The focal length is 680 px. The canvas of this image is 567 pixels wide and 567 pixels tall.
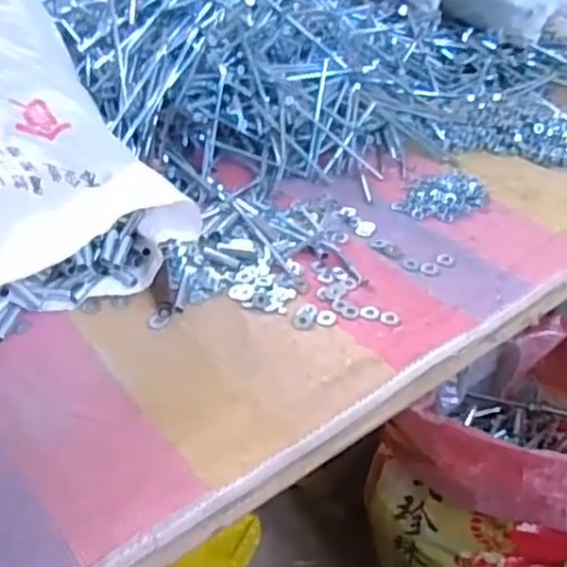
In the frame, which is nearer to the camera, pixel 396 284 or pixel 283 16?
pixel 396 284

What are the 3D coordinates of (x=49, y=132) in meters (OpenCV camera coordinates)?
(-0.249, -0.159, 0.730)

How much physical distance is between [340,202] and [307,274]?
5.60 inches

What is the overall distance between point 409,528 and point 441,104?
1.891 ft

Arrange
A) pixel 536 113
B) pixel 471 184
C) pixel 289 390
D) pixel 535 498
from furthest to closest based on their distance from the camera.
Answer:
pixel 536 113
pixel 471 184
pixel 535 498
pixel 289 390

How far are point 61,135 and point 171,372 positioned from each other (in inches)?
11.93

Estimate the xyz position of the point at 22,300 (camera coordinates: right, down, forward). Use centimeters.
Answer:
(-26.2, 1.8, 67.5)

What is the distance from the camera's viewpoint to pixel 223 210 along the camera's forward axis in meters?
0.80

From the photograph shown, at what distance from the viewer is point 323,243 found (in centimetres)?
75.0

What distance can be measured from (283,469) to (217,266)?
10.46 inches

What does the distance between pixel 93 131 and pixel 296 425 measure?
420mm

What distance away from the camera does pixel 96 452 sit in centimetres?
54.9

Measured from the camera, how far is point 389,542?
0.81m

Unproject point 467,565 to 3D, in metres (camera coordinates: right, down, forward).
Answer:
(0.211, 0.325, 0.758)

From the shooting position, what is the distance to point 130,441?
55.7cm

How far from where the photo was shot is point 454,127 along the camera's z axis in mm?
935

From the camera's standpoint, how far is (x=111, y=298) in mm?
692

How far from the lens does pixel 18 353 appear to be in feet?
2.10

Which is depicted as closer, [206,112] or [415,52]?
[206,112]

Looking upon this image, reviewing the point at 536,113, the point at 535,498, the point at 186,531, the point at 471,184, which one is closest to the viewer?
the point at 186,531

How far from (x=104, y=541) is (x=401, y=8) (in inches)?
36.58

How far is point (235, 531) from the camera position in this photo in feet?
3.06

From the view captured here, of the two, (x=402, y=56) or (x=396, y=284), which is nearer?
(x=396, y=284)
